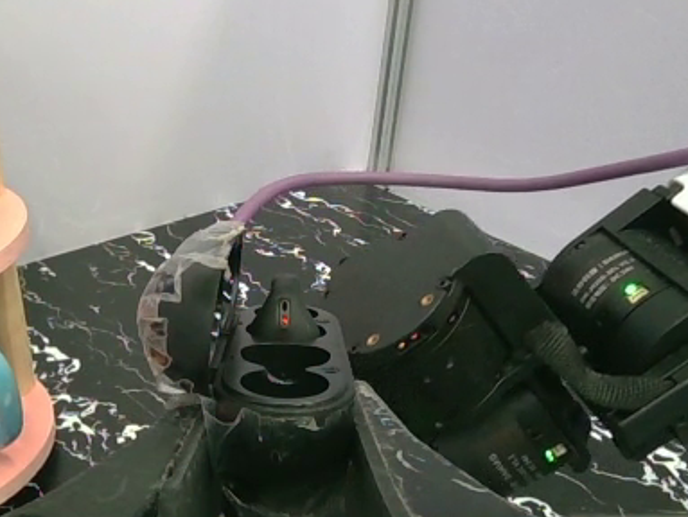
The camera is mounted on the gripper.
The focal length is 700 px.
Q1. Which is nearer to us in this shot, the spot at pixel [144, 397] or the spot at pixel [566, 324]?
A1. The spot at pixel [566, 324]

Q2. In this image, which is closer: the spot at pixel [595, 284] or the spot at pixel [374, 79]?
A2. The spot at pixel [595, 284]

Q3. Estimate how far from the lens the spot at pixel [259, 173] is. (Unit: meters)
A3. Approximately 0.986 m

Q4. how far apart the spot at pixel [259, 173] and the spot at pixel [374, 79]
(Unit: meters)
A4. Approximately 0.242 m

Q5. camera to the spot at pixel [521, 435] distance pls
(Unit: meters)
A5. Approximately 0.265 m

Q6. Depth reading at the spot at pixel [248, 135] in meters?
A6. Approximately 0.944 m

